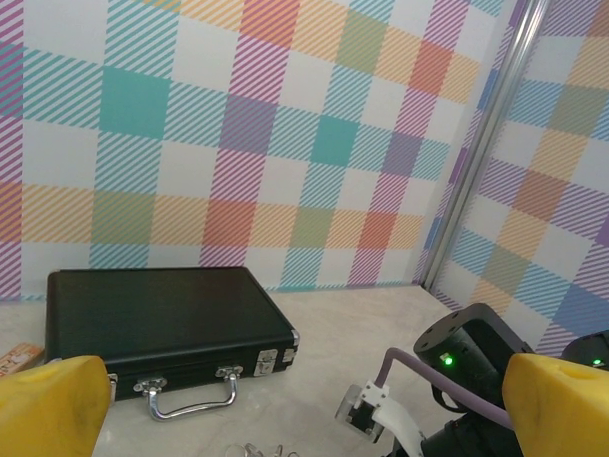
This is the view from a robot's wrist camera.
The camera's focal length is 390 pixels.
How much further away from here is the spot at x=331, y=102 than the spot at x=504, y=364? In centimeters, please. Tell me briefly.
Just about 41.4 cm.
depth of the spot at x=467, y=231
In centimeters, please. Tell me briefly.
Its depth is about 95.3 cm.
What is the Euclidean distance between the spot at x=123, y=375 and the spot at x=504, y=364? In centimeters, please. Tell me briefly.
About 37.0 cm, straight-line.
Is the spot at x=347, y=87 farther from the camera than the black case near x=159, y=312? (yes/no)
yes
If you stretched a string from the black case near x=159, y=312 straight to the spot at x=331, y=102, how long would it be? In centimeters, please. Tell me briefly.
Straight line: 45.6 cm.
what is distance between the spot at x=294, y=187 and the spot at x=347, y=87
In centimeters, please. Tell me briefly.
That's roughly 20.4 cm.
